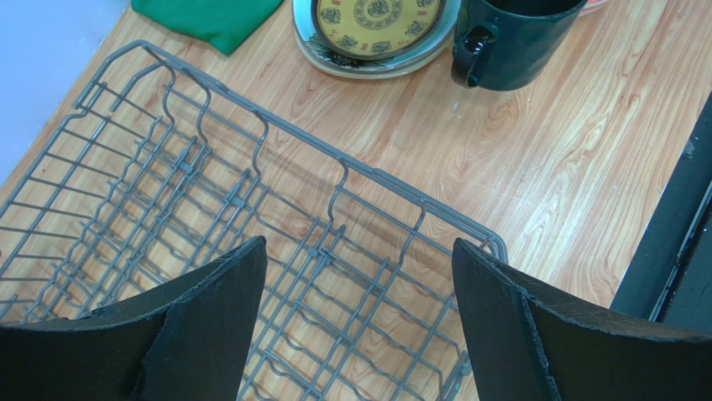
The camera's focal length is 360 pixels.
**From the camera's point of view, which is nearer: the spot at pixel 346,272 or the dish rack near 377,174?**
dish rack near 377,174

**Is the separation between the spot at pixel 416,125 and the camera under 20 centimetres?**
No.

**distance from camera to the spot at pixel 591,384? (in cm) Just the number.**
6.2

